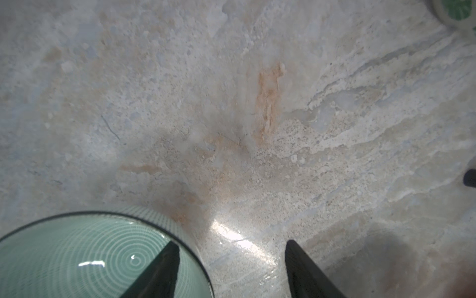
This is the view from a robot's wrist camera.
the teal bowl at column 90, row 257 offset from fingertips along pointing direction: 19 mm
the teal bowl at column 90, row 257 lateral offset from jaws: Left: 107 mm
